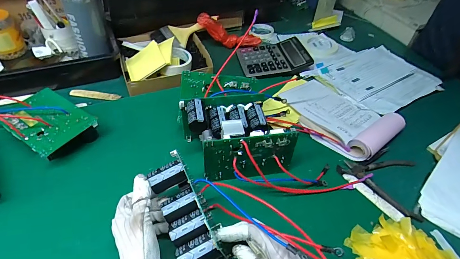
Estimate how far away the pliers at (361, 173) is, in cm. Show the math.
Edge pixels: (336, 165), (423, 221)
Physical size parallel to the image plane ≈ 19.0 cm
Size in the image = √((423 - 336)² + (221 - 165)²) = 103 px
Focal length ≈ 270 px
Distance from the camera = focal length · physical size / size in the image = 270 · 19.0 / 103 = 49.8 cm
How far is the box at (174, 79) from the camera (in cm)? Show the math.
Edge pixels: (120, 68), (207, 50)
Physical size parallel to the image plane ≈ 23.6 cm
Size in the image = √((207 - 120)² + (68 - 50)²) = 89 px
Distance from the camera = focal length · physical size / size in the image = 270 · 23.6 / 89 = 71.6 cm
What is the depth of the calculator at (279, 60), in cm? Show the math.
Edge pixels: (240, 66), (308, 52)
Physical size parallel to the image plane ≈ 19.8 cm
Size in the image = √((308 - 240)² + (66 - 52)²) = 69 px
Distance from the camera = focal length · physical size / size in the image = 270 · 19.8 / 69 = 77.5 cm
